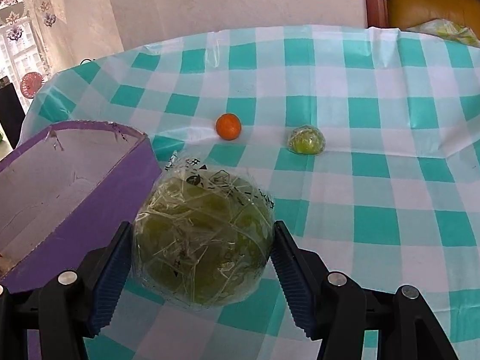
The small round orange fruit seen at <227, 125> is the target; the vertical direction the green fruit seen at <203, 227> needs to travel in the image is up.
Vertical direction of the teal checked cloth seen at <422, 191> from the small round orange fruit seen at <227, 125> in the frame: down
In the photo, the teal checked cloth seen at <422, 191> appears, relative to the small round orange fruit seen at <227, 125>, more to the right.
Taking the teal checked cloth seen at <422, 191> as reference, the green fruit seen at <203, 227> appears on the left side in the photo.
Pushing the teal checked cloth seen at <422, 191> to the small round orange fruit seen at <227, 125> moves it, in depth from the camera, farther
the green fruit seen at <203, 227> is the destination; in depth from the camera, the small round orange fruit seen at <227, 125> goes closer
